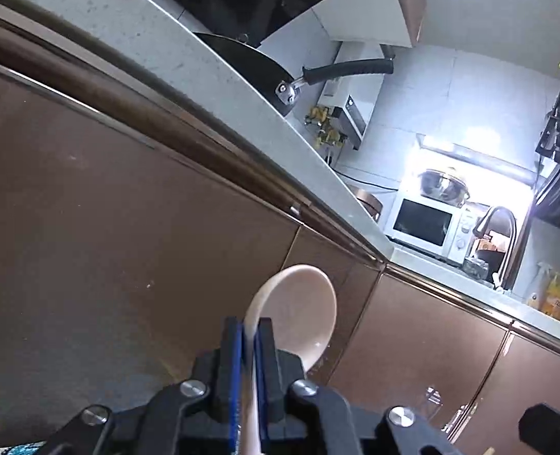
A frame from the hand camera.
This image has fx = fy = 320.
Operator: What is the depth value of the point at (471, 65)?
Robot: 144.0 centimeters.
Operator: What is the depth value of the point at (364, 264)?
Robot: 75.8 centimeters.
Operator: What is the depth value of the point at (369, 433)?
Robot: 6.6 centimeters.
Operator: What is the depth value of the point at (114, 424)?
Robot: 5.9 centimeters.
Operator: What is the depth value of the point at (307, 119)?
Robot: 135.7 centimeters.
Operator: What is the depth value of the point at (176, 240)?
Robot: 25.8 centimeters.
